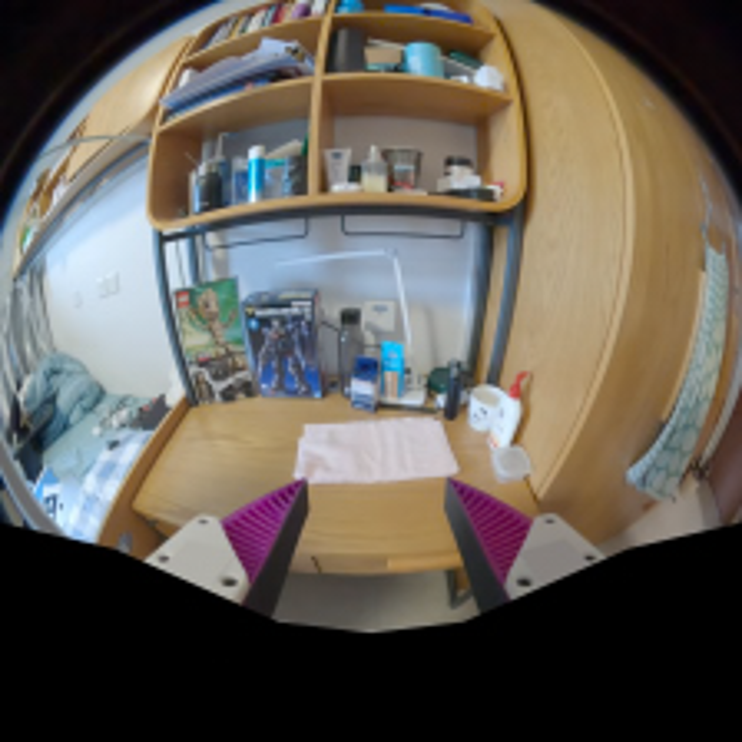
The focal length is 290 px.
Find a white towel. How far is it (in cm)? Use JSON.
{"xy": [379, 448], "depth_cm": 65.6}
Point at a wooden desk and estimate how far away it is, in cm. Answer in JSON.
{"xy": [233, 448], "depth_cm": 64.8}
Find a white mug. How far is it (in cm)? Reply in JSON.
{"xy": [481, 409], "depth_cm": 66.6}
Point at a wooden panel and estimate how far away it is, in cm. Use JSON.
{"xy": [597, 299], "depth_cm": 33.1}
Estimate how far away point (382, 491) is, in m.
0.556
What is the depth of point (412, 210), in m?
0.611
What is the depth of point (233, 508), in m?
0.495
